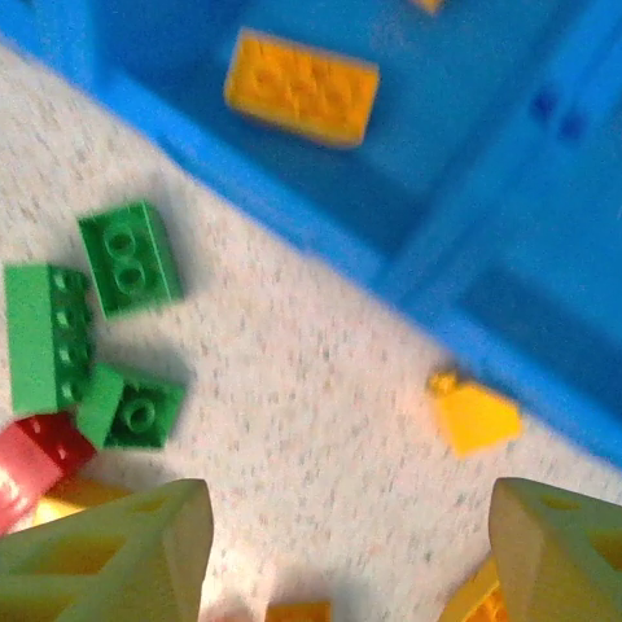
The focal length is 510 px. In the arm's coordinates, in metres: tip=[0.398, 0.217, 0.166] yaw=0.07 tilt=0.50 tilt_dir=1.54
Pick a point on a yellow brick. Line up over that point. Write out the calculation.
Yellow brick: at (316, 93)
Spot straight below the gripper: (330, 400)
Error right in the picture ≈ -0.005 m
Error up in the picture ≈ 0.139 m
Picture right, in the arm's axes = (cos(yaw), sin(yaw)) = (cos(0.07), sin(0.07)) = (0.998, 0.070)
Picture up, in the arm's axes = (-sin(yaw), cos(yaw)) = (-0.070, 0.998)
Move = error right · picture right + error up · picture up = -0.005 · (0.998, 0.070) + 0.139 · (-0.070, 0.998) = (-0.015, 0.138) m
Goal = tip + move = (0.398, 0.217) + (-0.015, 0.138) = (0.383, 0.355) m
Length of the move = √((-0.015)² + 0.138²) = 0.139 m
Already lined up (within 0.02 m)? 0.139 ≥ 0.02, so no
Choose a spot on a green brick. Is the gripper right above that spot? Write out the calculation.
Green brick: at (126, 240)
Spot straight below the gripper: (330, 400)
Error right in the picture ≈ -0.093 m
Error up in the picture ≈ 0.076 m
Picture right, in the arm's axes = (cos(yaw), sin(yaw)) = (cos(0.07), sin(0.07)) = (0.998, 0.070)
Picture up, in the arm's axes = (-sin(yaw), cos(yaw)) = (-0.070, 0.998)
Move = error right · picture right + error up · picture up = -0.093 · (0.998, 0.070) + 0.076 · (-0.070, 0.998) = (-0.098, 0.069) m
Goal = tip + move = (0.398, 0.217) + (-0.098, 0.069) = (0.300, 0.286) m
Length of the move = √((-0.098)² + 0.069²) = 0.120 m
Lined up (within 0.02 m)? 0.120 ≥ 0.02, so no
